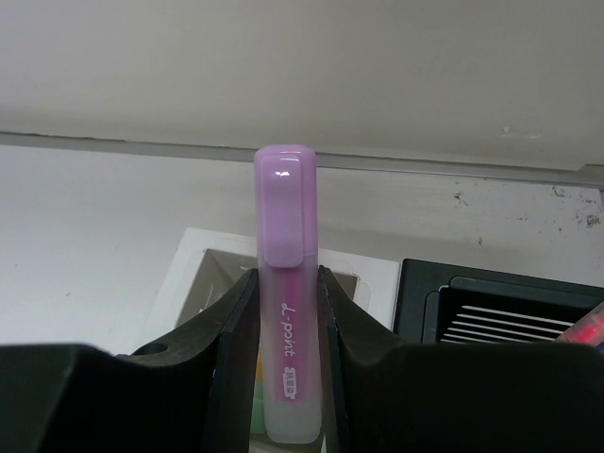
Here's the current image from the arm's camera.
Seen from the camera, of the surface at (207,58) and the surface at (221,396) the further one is the surface at (207,58).
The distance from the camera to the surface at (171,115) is 15 inches.
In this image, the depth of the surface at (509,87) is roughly 11 inches.
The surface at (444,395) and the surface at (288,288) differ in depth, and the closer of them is the surface at (444,395).
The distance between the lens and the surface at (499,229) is 12 inches.
